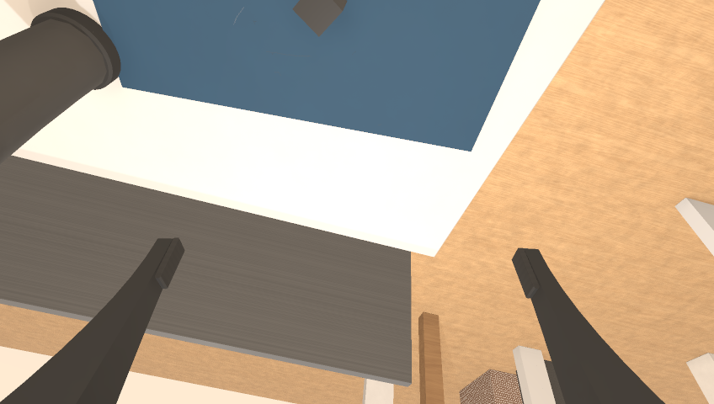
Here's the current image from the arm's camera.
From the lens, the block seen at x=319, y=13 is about 13.5 inches away.
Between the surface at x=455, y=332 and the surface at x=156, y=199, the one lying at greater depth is the surface at x=455, y=332.
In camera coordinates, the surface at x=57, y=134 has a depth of 20.9 inches.
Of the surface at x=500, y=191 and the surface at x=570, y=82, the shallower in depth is the surface at x=570, y=82.
